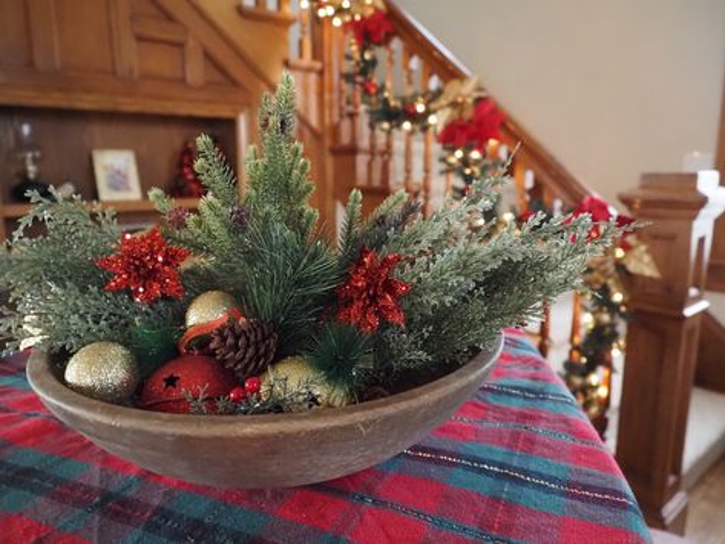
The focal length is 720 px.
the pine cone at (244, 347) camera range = 59.9 centimeters
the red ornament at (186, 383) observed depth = 59.4 centimeters
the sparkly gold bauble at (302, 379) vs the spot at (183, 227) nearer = the sparkly gold bauble at (302, 379)
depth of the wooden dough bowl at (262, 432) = 51.4 centimeters
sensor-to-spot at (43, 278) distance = 67.0 centimeters
